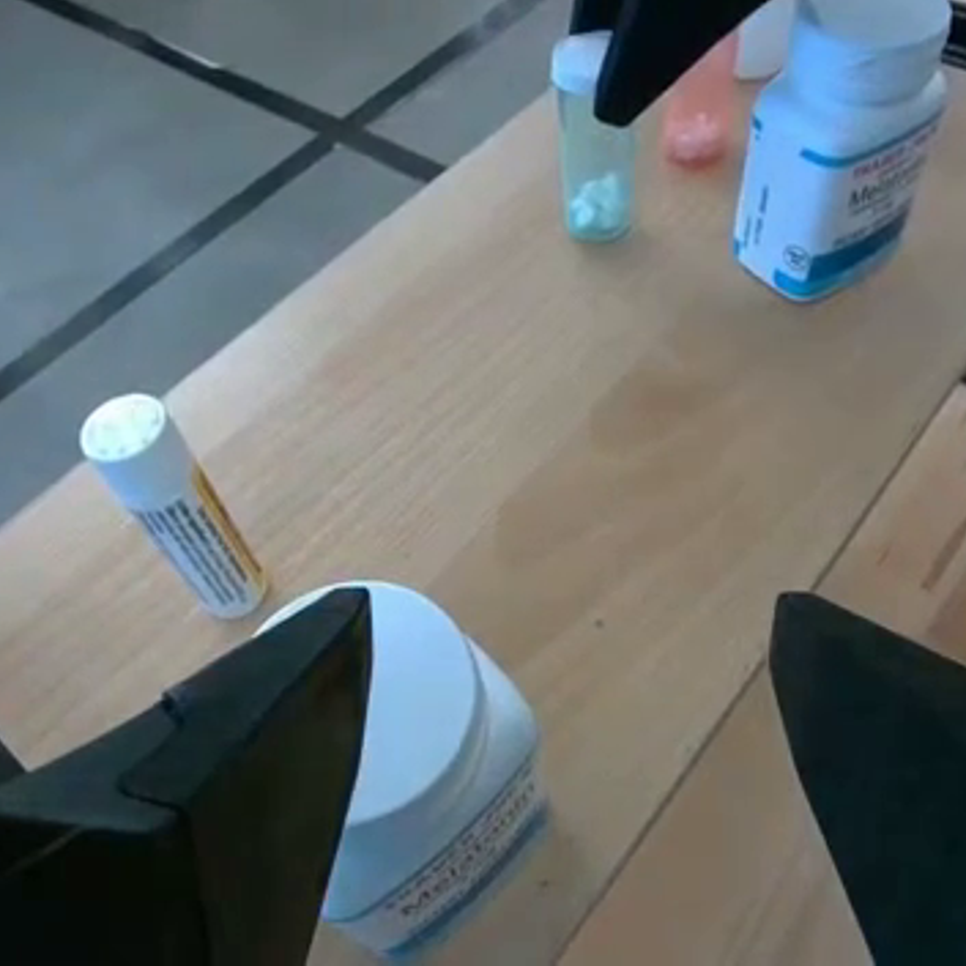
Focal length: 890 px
Q: Compared with the yellow label located at (223, 524), which side edge of the frame is the white bottle located at (425, 778) farther from, right or left? Answer in JSON.
A: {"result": "left"}
Q: If each object's y is its pixel distance from the top edge of the image, which is nearer zero, the yellow label located at (223, 524) or the white bottle located at (425, 778)? Answer in JSON.
A: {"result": "the yellow label"}
Q: Which of the yellow label located at (223, 524) or the white bottle located at (425, 778) could be slid right, as the camera sees it, without getting any closer to the other? Answer in JSON.
A: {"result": "the white bottle"}
